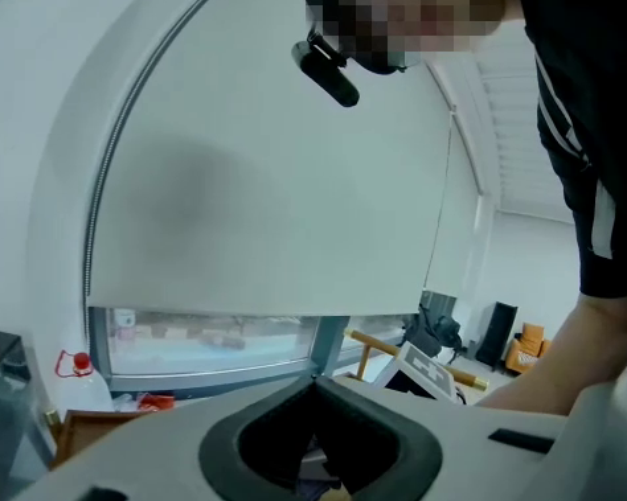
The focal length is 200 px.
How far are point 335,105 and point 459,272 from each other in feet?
7.925

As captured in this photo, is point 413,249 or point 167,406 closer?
point 167,406

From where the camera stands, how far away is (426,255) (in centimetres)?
131.9

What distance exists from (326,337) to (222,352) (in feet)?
1.627

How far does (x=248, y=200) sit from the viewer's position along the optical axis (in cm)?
51.9

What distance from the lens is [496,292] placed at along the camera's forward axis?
268.9 cm

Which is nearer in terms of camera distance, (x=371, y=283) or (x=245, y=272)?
(x=245, y=272)

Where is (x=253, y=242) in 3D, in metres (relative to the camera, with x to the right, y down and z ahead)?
(-0.165, -0.024, 0.538)

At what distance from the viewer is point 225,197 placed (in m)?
0.481

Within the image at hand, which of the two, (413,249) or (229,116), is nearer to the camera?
(229,116)

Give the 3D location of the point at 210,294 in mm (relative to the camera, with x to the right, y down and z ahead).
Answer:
(-266, 108, 472)

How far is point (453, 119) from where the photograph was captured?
1655 mm

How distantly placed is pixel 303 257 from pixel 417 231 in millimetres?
872

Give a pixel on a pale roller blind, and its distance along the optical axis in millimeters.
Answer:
(271,181), 557 millimeters

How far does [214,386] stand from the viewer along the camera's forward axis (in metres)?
0.569

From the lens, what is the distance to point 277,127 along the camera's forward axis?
1.798 feet

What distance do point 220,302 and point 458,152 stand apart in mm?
2437

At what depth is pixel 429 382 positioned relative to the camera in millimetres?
127
